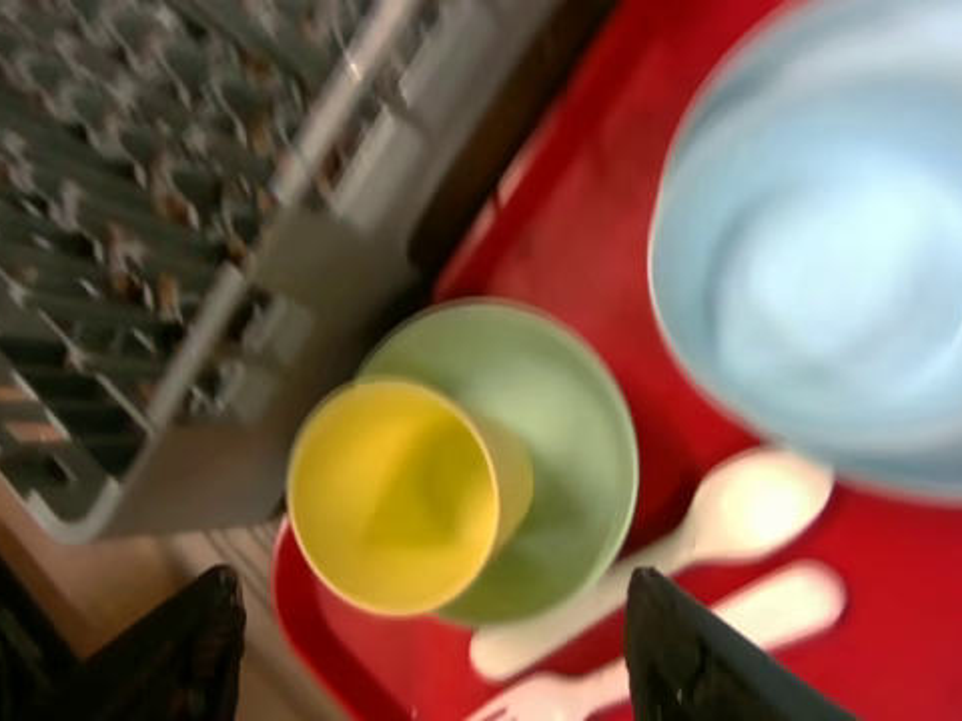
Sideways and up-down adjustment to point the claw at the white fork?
5.0 in to the right / 4.2 in down
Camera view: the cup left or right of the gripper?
Left
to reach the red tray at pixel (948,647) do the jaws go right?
Yes
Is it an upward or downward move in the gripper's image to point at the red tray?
Down
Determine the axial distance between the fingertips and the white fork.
4.0 in
